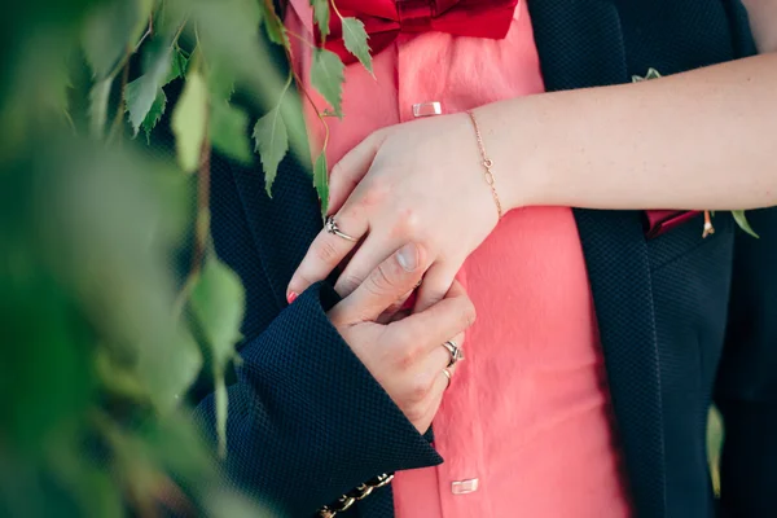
Operator: How far does the gold chain bracelet at x=486, y=163 lie from the point of view of this shot in cm?
Robot: 55.3 centimeters
